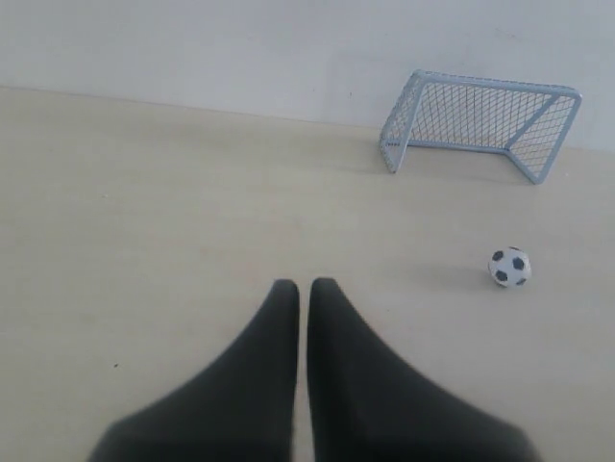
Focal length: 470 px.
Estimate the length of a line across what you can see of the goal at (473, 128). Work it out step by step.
Actual size ~ 22.8 cm
Edges: (386, 119), (564, 138)
Size in the image = sqrt((564 - 386)**2 + (138 - 119)**2) = 179 px
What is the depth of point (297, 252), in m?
0.440
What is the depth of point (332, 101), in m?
0.689
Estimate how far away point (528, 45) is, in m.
0.653
